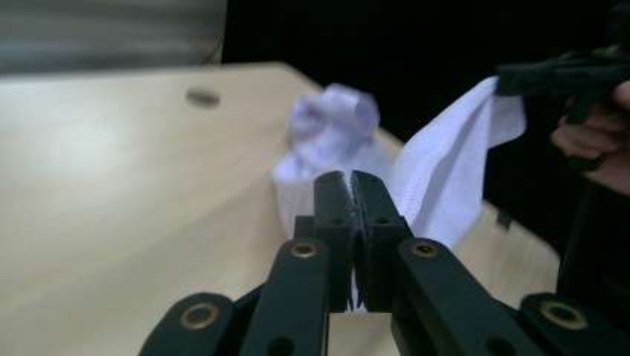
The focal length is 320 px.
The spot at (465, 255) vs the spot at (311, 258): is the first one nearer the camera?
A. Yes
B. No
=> B
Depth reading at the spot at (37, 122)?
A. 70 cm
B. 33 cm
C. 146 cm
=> B
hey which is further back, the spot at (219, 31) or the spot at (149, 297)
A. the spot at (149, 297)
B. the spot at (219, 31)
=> B
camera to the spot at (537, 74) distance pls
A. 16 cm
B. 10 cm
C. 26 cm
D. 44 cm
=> C
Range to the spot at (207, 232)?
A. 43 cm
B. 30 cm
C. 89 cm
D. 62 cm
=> B
